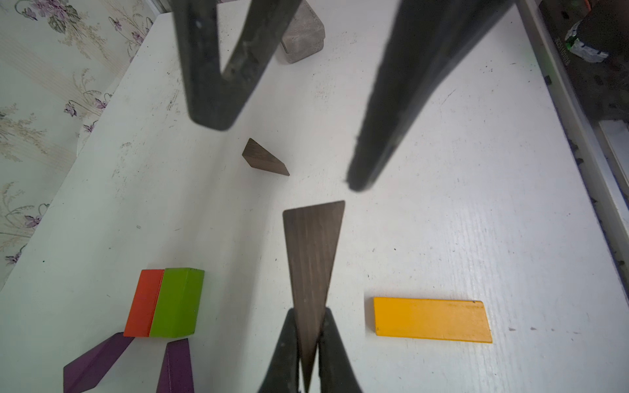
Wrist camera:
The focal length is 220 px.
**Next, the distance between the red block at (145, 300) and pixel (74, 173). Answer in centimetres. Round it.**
30

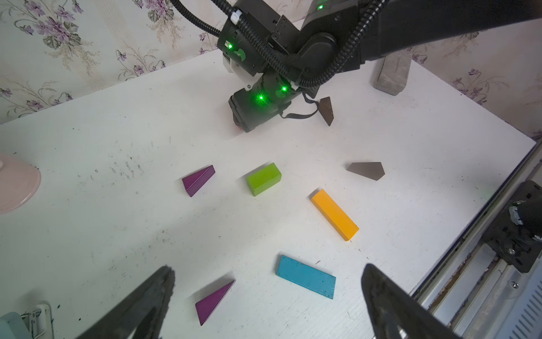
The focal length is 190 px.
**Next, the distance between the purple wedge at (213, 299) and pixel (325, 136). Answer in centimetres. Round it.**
36

